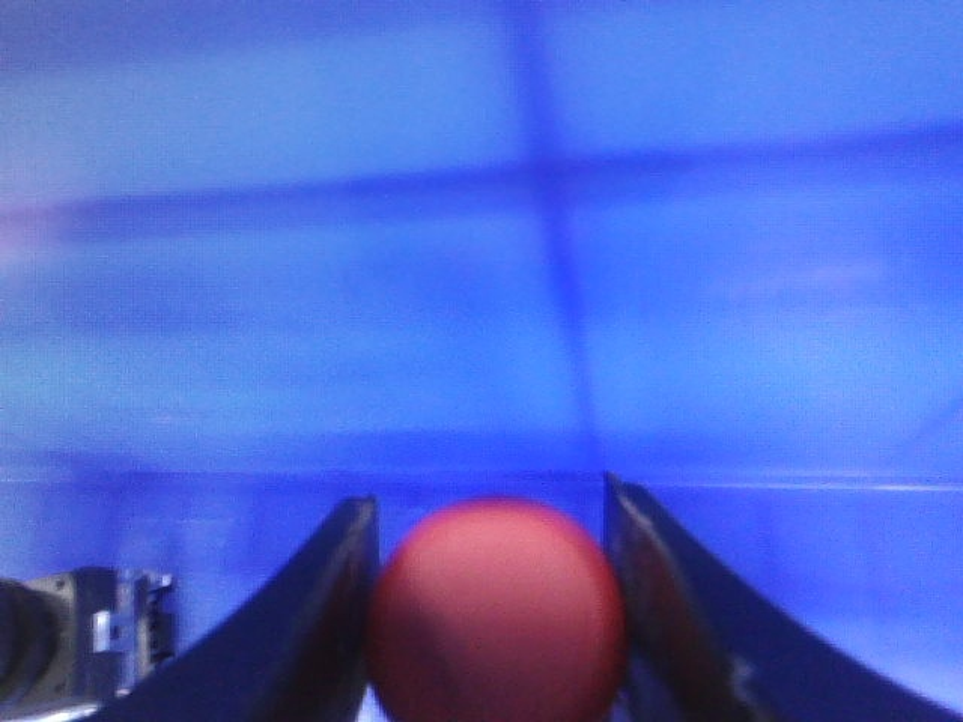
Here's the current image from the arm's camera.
Vertical misalignment, gripper frame, to the grey component: how much and which way? Roughly is fine. Reply in plain English.
That's 3 cm down, gripper frame.
What's the forward offset of the grey component from the fingertips along the tool axis? Roughly is fine. Reply in plain English.
I'd say 2 cm.
How far does the grey component sit to either side of the jaws? Roughly is fine. Reply in plain English.
8 cm left to line up with the grey component.
The gripper tips — how far from the red button? Roughly is fine. Reply in plain English.
Roughly 2 cm.
